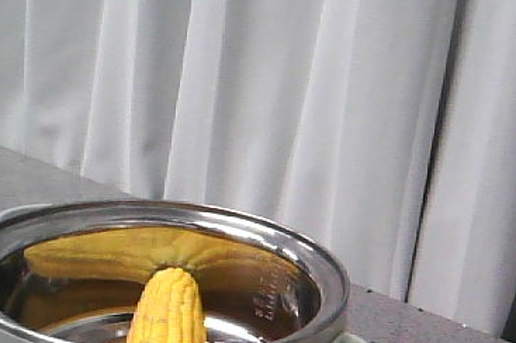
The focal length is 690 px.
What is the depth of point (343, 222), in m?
0.798
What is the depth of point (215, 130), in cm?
86.4
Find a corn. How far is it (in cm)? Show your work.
Position in the image: (169, 322)
Opposite edges: (135, 309), (201, 309)
Span in the image = 201 - 135 = 66 px
True span ~ 4.3 cm
Depth = focal length * true span / span in the image = 690 * 4.3 / 66 = 45.0 cm
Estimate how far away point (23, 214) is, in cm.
46.5
